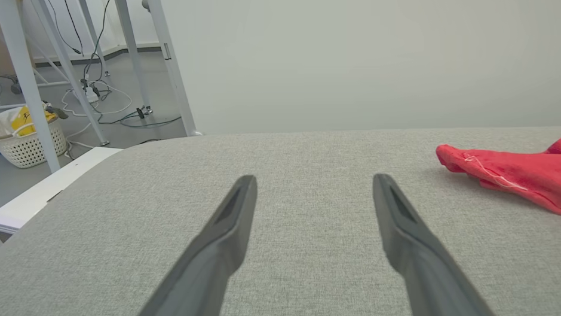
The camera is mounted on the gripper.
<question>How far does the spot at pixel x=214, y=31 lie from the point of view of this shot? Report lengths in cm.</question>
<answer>61.7 cm</answer>
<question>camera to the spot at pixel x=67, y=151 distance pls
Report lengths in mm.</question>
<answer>1284 mm</answer>
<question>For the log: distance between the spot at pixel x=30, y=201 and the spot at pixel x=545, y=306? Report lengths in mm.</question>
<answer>914 mm</answer>
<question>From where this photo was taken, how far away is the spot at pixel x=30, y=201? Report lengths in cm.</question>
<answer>69.3 cm</answer>
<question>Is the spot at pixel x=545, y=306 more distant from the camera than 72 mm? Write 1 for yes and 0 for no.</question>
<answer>1</answer>
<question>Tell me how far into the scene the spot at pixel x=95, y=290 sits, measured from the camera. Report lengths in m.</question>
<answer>0.236 m</answer>
